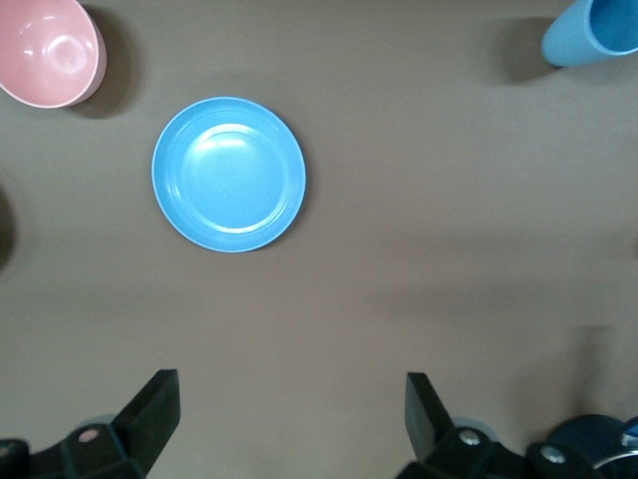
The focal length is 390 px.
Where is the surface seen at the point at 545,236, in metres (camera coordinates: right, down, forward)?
(0.311, -0.007, 0.531)

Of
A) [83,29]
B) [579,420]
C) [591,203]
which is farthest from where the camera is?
[579,420]

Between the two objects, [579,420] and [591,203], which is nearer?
[591,203]

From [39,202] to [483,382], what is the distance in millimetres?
692

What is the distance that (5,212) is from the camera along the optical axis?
1.747 ft

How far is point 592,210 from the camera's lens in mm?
523

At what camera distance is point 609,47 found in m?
0.437

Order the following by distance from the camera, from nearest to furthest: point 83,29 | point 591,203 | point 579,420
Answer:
1. point 83,29
2. point 591,203
3. point 579,420

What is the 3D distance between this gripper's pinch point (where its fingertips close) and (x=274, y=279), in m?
0.389

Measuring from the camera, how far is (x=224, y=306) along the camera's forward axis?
55.8cm

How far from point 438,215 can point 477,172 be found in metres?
0.076

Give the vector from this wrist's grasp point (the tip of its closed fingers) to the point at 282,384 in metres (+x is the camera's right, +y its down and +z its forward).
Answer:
(-0.048, 0.158, 0.419)

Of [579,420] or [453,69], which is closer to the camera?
[453,69]

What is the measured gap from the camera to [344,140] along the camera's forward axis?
0.508 meters

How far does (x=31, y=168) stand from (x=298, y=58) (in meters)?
0.390

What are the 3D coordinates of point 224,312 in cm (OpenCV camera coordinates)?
(-14.0, 10.4, 56.0)

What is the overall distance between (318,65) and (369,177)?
15.6 centimetres

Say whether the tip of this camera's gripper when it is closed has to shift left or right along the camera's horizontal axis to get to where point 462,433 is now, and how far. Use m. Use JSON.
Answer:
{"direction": "right", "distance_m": 0.050}

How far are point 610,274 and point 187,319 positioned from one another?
610 mm

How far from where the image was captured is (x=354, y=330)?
1.848 feet

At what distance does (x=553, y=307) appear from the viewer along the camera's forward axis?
553 mm

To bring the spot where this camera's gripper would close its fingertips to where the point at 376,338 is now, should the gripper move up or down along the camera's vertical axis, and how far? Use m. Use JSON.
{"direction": "down", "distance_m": 0.083}

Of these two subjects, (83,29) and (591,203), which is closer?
(83,29)

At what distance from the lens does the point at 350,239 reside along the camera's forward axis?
1.758ft

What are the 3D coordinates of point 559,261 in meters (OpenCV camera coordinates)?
(0.335, 0.029, 0.539)

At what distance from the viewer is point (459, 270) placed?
54.3cm

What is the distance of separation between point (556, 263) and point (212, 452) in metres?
0.594
